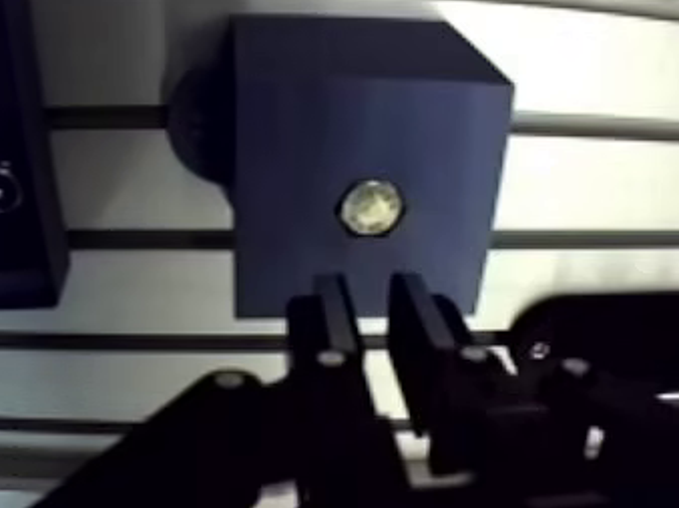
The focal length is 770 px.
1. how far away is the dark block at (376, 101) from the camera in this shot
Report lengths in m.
0.194
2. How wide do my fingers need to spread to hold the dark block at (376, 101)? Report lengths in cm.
7.3
